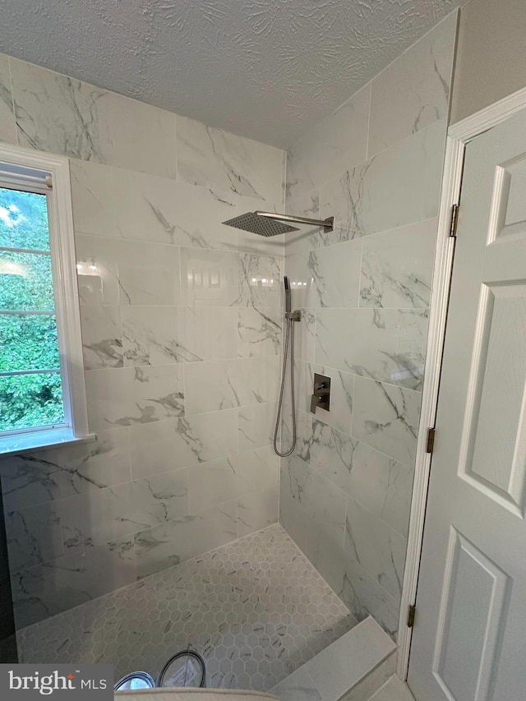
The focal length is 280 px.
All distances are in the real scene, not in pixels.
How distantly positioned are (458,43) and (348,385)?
1291 mm

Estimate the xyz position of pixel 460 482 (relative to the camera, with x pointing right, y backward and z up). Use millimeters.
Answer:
(679, -945, -455)

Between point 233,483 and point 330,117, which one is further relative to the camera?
point 233,483

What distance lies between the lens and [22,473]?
4.13 ft

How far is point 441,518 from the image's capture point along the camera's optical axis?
102 cm

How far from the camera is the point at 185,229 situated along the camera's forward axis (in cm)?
148

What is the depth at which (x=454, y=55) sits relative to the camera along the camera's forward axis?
895 millimetres

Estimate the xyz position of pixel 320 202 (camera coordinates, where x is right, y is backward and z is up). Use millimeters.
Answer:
(310, -1491, 802)

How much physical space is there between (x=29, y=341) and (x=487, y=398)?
1.89m

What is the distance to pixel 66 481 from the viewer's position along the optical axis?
1.36 metres

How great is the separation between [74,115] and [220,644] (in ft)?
8.24

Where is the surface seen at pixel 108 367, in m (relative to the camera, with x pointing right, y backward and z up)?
(-0.77, -1.38, -0.09)

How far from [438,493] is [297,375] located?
0.93m

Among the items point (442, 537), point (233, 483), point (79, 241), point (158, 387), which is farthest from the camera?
point (233, 483)

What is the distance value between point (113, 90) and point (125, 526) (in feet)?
7.12

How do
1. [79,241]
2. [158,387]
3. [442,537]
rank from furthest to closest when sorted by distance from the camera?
[158,387] → [79,241] → [442,537]

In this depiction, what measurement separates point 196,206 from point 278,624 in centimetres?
221

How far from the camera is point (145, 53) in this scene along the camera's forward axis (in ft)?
3.42

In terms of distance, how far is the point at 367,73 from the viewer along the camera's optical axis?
1.12 m

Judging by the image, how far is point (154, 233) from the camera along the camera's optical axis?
1.41 metres

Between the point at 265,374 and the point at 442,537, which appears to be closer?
the point at 442,537

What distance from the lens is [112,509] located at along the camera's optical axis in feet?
4.84

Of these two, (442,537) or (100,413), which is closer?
(442,537)
